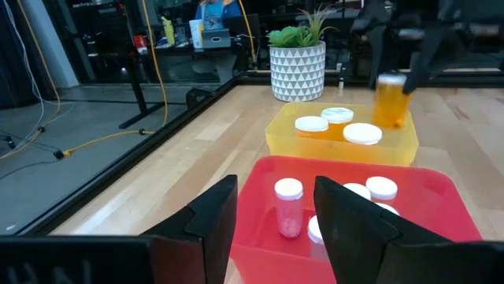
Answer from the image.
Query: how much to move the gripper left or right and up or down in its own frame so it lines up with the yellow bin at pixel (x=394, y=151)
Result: right by 14.7 centimetres, down by 4.8 centimetres
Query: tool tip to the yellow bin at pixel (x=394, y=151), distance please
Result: 22.8 centimetres
